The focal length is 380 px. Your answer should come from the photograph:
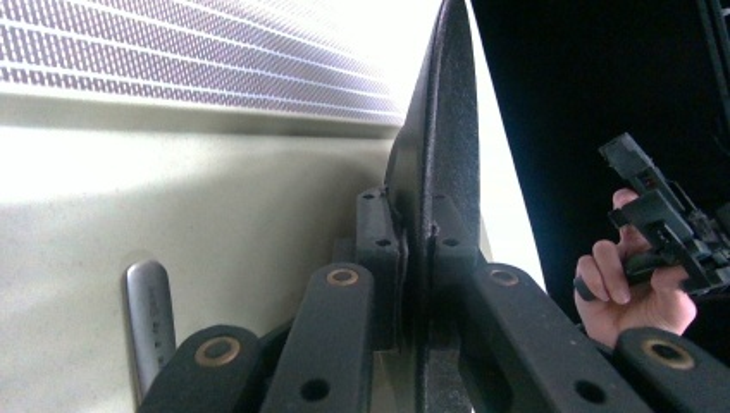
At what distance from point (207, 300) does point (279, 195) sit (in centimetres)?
5.7

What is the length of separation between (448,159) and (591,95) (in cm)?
89.7

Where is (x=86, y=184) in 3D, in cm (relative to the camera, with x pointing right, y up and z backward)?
(-8.3, 0.7, -11.1)

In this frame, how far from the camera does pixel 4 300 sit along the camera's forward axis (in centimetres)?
9.2

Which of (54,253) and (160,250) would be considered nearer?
(54,253)

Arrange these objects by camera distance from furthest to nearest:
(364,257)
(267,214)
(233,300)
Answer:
(267,214) > (233,300) > (364,257)

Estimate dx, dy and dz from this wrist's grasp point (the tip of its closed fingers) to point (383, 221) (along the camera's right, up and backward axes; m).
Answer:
(-0.005, 0.004, 0.015)

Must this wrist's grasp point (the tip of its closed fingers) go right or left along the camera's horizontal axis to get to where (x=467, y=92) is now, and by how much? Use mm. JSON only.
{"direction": "right", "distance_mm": 22}

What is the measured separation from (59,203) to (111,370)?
0.050 m

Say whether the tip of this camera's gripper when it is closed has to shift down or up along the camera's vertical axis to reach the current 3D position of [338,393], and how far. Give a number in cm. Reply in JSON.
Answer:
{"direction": "down", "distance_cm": 1.7}

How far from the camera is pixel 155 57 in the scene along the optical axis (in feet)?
0.457

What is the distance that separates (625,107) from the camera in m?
0.792

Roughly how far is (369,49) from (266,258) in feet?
0.598

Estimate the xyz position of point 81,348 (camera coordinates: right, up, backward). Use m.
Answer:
(-0.078, -0.039, -0.102)

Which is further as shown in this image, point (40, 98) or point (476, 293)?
point (40, 98)

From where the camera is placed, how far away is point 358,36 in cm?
26.3

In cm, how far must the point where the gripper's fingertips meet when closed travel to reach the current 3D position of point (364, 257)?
3.0

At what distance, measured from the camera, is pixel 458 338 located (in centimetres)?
8.2

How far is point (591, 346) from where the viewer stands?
0.055m

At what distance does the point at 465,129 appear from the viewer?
0.109 meters

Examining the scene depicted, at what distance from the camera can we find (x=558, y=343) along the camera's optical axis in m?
0.056

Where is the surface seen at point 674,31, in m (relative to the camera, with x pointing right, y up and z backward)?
(0.619, 0.352, -0.744)

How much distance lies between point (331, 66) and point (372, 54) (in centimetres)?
5.8

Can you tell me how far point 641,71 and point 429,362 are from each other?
37.25 inches

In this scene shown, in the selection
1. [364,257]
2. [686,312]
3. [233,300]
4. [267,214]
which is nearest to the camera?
[364,257]

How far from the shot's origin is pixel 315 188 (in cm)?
19.2

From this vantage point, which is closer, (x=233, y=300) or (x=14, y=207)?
(x=14, y=207)
